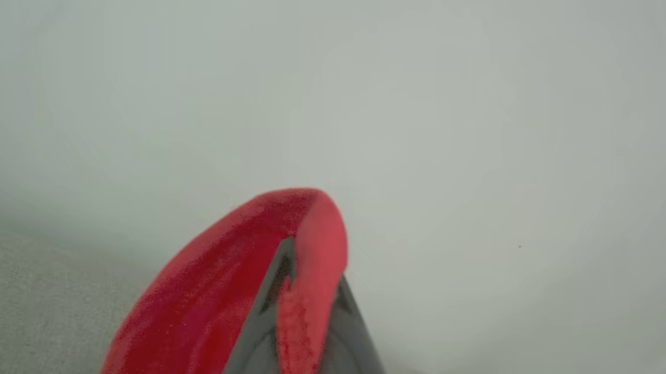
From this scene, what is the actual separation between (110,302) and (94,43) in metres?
0.230

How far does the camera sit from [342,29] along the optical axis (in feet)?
1.412

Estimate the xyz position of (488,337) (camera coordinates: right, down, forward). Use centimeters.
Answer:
(30.0, 28.9, 79.6)

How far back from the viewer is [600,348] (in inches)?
37.30

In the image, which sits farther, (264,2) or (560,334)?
(560,334)

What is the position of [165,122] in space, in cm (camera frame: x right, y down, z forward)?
(-17.0, -6.6, 42.2)

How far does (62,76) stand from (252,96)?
0.578ft

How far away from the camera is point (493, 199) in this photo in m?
0.608

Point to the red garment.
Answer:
(229, 288)

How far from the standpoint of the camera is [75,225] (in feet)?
1.457

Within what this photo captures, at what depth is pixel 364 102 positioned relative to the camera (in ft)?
1.563

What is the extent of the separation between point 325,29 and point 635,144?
485mm

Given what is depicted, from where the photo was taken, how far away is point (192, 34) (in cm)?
39.1

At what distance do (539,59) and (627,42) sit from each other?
11.2 cm

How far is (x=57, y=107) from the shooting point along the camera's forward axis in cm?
38.2

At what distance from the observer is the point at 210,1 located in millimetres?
382

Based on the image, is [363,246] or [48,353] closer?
[48,353]

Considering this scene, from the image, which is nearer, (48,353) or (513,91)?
(48,353)
